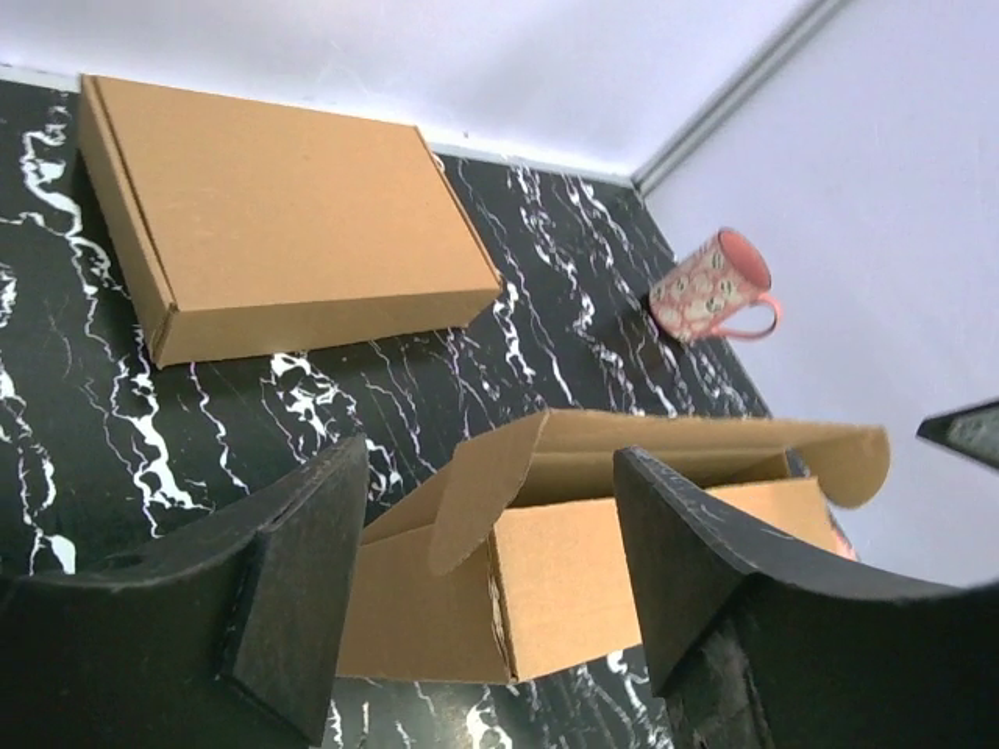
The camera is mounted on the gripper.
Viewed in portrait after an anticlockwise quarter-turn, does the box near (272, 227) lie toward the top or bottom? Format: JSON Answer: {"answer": "bottom"}
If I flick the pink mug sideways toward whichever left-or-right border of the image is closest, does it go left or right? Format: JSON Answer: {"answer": "right"}
